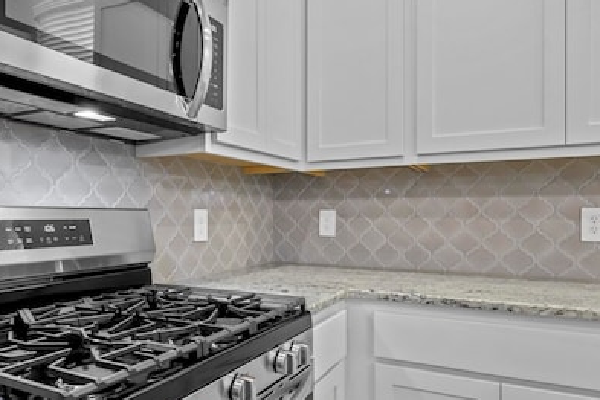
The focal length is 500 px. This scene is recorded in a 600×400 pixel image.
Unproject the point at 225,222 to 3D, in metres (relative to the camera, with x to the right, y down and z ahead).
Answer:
(-0.31, 0.09, 2.08)

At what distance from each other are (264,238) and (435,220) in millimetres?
779

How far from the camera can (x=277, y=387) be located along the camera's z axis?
111cm

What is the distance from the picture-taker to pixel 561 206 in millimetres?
1952

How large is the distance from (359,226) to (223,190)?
64 cm

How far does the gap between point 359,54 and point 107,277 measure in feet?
4.17

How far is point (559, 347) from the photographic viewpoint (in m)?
1.41

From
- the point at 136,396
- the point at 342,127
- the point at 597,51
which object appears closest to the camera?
the point at 136,396

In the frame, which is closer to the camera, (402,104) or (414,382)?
(414,382)

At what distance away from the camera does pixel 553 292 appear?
5.44ft

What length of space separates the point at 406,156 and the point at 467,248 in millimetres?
475

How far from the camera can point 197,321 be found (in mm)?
1084

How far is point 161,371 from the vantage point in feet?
2.58

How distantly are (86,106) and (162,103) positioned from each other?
18 centimetres

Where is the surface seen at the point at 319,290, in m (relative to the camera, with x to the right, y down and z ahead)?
(0.06, 0.29, 1.59)

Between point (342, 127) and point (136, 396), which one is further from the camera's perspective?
point (342, 127)

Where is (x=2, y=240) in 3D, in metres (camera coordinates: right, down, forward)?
(-0.70, 0.09, 1.13)

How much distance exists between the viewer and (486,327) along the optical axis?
58.7 inches

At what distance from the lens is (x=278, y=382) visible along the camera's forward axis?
1120mm

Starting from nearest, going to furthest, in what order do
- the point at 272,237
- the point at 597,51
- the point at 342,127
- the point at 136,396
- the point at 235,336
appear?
the point at 136,396, the point at 235,336, the point at 597,51, the point at 342,127, the point at 272,237

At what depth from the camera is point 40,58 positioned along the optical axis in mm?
894

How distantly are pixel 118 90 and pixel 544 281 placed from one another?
5.36 feet
